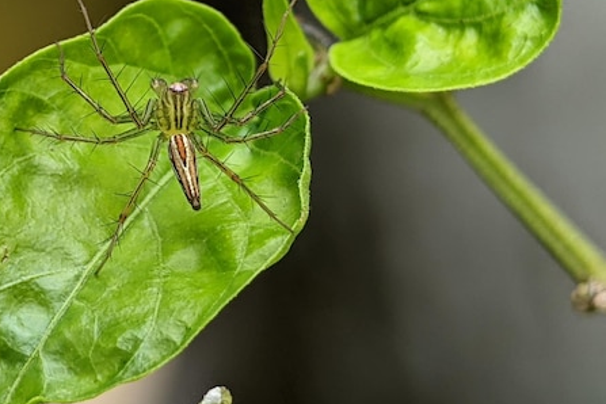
1. Where along the depth axis is the spider, counting from the camera? No need to be exact. Tell me briefly.
Around 4 in.
2. For this image, determine the depth of the spot at pixel (487, 157). No need to be exact. Tell me briefly.
Its depth is about 4 in.
3. Let me know the depth of the spot at pixel (254, 80). No need to be exact. Tell me briefly.
Close to 4 in.
